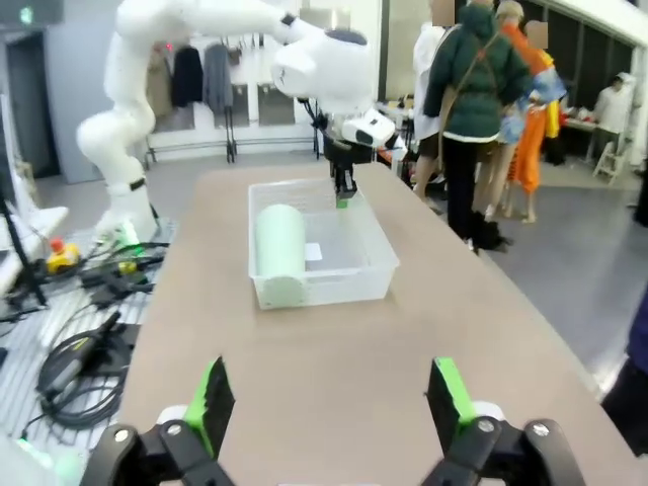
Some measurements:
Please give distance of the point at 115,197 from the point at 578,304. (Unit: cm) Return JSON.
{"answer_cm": 235}
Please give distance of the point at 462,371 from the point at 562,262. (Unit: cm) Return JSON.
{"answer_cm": 233}
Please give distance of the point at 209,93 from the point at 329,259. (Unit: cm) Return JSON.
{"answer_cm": 352}
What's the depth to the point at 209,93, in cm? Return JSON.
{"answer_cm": 347}
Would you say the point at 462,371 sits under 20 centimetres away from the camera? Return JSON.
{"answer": false}
